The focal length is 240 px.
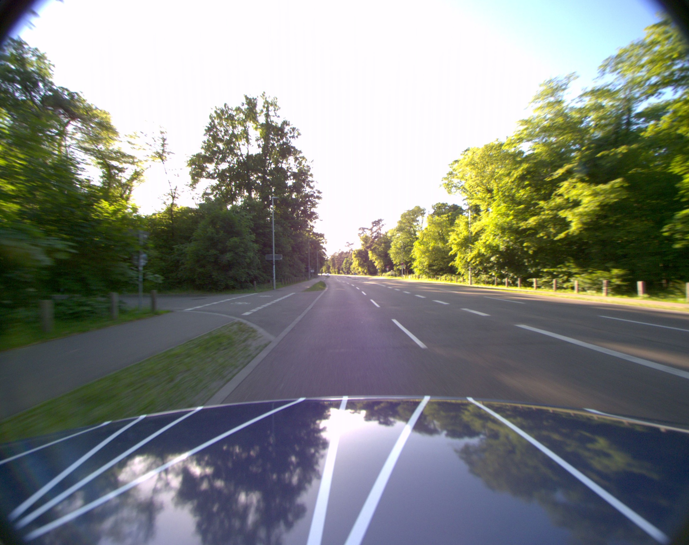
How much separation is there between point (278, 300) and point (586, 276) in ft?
62.2

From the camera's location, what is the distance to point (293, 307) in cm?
1176

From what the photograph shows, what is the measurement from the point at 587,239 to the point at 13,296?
2955 centimetres

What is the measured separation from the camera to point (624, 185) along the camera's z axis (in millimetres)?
15846

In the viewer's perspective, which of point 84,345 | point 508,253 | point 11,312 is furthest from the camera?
point 508,253

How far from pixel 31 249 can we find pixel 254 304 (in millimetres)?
7531

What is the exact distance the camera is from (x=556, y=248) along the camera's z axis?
1814 cm

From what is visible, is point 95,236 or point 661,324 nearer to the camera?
point 661,324

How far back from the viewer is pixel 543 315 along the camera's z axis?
25.4 feet

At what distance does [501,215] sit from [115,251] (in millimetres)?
24230

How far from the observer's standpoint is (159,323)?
7.95m

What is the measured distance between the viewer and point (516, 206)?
62.7 ft

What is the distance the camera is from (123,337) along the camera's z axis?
634 centimetres

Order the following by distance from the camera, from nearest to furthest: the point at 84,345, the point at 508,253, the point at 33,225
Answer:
the point at 84,345, the point at 33,225, the point at 508,253

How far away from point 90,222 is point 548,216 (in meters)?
23.4

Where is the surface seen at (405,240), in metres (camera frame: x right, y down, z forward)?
(13.63, -8.00, 55.46)

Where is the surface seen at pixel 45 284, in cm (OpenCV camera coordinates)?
(-953, 30, 766)

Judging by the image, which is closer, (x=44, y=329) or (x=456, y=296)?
(x=44, y=329)

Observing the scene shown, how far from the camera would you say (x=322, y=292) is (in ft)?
66.7

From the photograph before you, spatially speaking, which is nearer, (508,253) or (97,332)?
(97,332)

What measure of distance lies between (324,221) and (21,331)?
38.0m

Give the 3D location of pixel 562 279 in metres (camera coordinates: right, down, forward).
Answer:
(15.32, 0.29, 17.15)

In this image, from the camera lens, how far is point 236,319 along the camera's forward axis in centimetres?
876
